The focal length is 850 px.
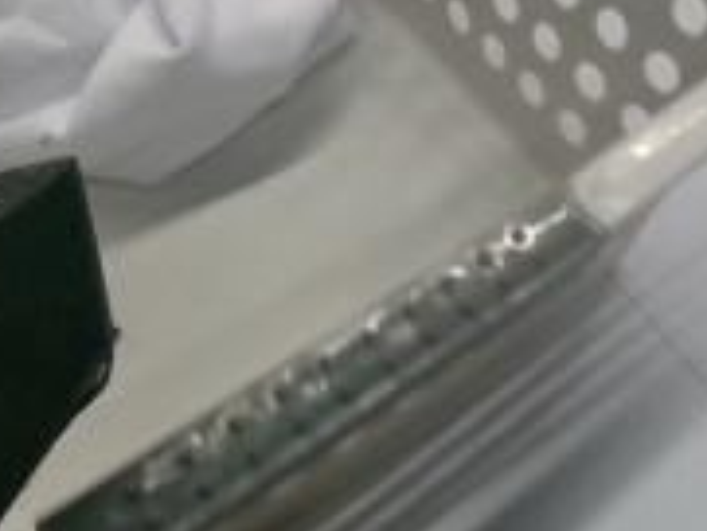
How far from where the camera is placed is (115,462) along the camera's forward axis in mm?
180

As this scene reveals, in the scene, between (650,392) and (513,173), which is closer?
(650,392)

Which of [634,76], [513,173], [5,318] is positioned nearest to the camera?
[5,318]

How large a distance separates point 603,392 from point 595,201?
0.088m

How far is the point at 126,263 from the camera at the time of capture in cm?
20.5

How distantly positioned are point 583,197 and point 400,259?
9.5cm

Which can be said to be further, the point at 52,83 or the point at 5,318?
the point at 52,83

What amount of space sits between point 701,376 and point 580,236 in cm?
10.0

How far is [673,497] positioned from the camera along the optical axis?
0.577 feet

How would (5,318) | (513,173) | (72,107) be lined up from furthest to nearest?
(513,173), (72,107), (5,318)

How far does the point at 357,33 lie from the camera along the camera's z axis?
0.803ft

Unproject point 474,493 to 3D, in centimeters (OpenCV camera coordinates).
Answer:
(2.6, 4.8, 17.8)

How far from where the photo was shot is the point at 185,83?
0.189 meters

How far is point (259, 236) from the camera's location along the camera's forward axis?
0.210m

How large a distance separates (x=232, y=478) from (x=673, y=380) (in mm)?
131

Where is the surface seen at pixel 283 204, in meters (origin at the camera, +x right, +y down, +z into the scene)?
(-0.017, -0.015, 0.214)

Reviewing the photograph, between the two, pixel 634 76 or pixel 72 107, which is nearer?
pixel 634 76

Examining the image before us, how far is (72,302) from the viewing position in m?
0.088

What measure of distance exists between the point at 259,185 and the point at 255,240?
0.016m

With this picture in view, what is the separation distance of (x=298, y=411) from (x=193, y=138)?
0.398ft

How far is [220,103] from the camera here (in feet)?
0.655

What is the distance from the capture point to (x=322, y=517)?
175 millimetres

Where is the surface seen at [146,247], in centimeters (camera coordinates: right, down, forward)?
(-4.8, -0.4, 20.8)
